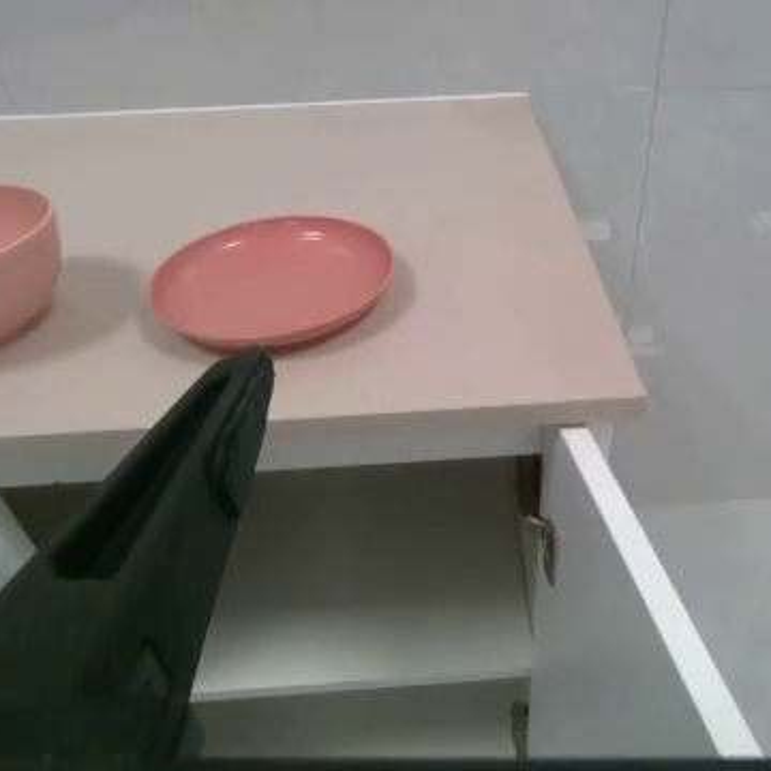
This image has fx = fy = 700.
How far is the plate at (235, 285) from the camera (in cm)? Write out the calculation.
Actual size ≈ 16.3 cm
Endpoints: (150, 291), (391, 274)
Apparent size = √((391 - 150)² + (291 - 274)²) = 242 px
Distance from the camera = focal length × actual size / apparent size = 700 × 16.3 / 242 = 47.1 cm
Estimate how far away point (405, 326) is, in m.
0.463
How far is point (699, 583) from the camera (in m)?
1.171
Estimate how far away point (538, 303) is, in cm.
48.2
